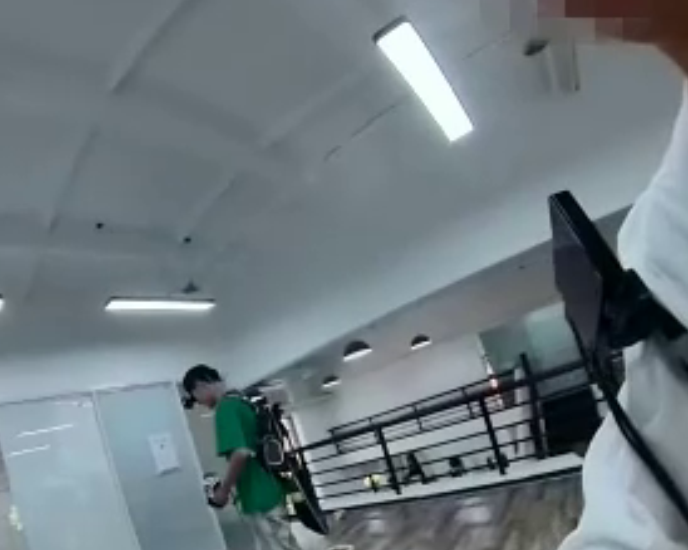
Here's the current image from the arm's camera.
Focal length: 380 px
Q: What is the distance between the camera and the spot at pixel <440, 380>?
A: 5121 mm
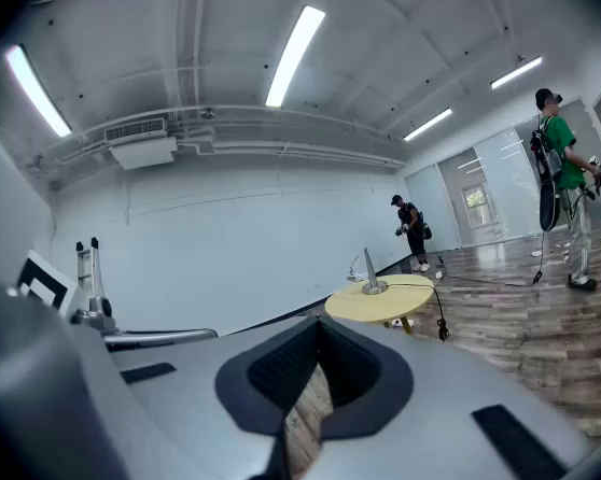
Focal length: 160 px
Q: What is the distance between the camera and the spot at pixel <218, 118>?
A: 2044 mm
